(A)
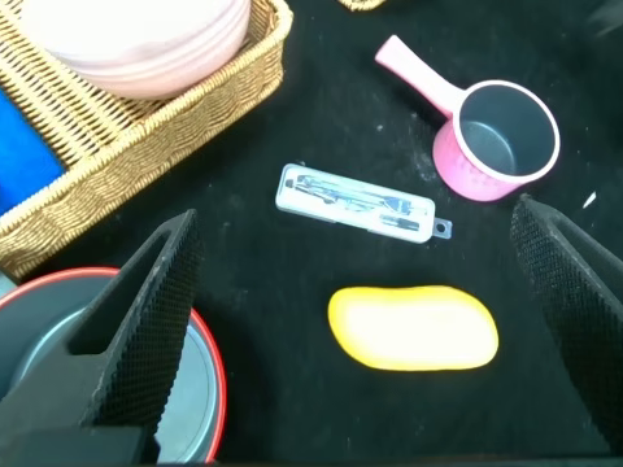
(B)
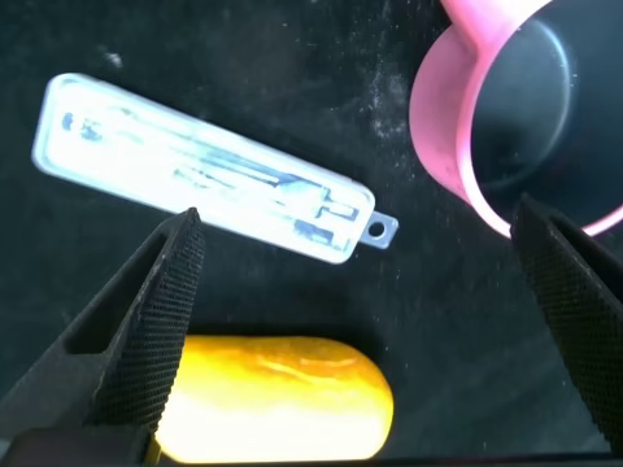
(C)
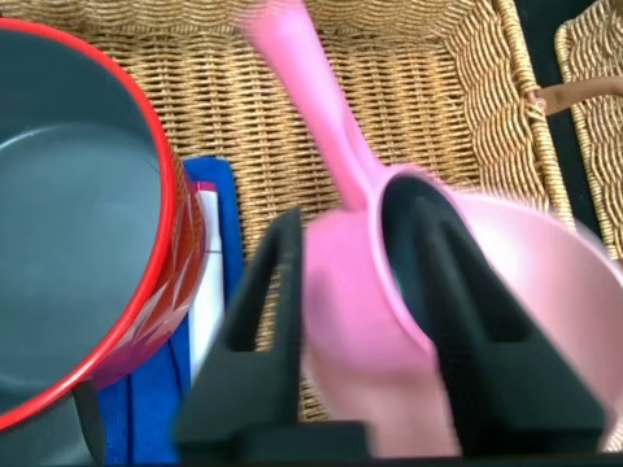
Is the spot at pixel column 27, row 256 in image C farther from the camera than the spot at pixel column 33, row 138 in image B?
yes
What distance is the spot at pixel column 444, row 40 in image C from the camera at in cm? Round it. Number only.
30
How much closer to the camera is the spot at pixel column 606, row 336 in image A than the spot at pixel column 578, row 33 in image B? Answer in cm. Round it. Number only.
9
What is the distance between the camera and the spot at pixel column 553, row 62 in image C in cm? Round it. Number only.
34
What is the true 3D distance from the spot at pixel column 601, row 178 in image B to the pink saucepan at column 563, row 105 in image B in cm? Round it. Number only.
4
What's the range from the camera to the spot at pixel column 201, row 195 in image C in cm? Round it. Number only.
21
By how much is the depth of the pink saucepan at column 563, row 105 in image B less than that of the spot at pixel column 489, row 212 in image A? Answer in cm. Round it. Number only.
17
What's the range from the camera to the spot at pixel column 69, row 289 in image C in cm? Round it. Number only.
20
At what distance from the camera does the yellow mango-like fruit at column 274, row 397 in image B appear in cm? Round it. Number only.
17
